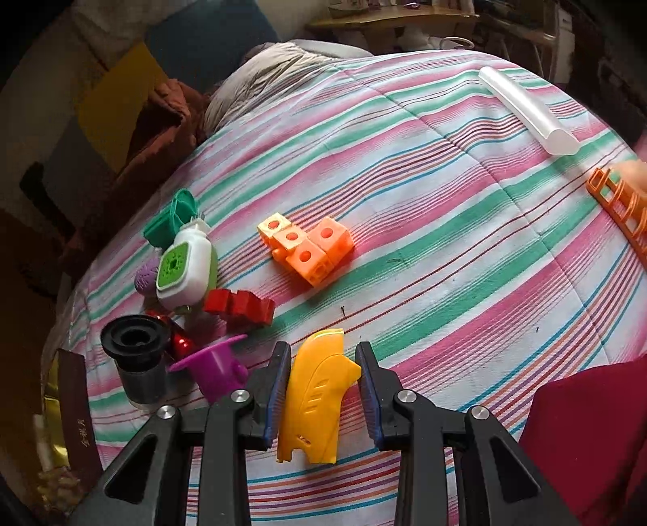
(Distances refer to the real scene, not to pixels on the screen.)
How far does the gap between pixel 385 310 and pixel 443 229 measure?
0.07 metres

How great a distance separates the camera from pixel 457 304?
125 mm

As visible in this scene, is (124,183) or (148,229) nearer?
(148,229)

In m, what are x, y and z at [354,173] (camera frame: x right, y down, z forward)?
(0.027, -0.089, 0.188)

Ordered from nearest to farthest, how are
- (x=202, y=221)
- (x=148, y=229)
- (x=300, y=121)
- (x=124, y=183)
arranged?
(x=202, y=221) → (x=148, y=229) → (x=300, y=121) → (x=124, y=183)

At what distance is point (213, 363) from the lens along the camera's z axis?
0.13 metres

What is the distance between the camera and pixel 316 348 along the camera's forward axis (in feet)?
0.35

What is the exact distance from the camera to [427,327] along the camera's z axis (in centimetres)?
12.7

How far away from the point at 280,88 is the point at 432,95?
250 mm

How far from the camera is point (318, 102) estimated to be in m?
0.25

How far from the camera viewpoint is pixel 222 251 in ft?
0.68

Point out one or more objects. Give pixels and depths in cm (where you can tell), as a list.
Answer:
- black-rimmed grey jar (140, 358): 12.9 cm
- clear plastic tube (526, 107)
- purple flanged cup (216, 366): 13.0 cm
- yellow curved plastic shell (318, 395): 9.8 cm

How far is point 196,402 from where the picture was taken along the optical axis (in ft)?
0.52

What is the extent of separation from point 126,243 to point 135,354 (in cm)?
26.4

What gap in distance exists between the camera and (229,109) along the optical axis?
0.39 m

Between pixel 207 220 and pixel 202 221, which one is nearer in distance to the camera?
pixel 202 221

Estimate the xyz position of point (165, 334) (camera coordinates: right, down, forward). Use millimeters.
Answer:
(-116, 38, 155)

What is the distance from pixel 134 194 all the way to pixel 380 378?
42.1 centimetres
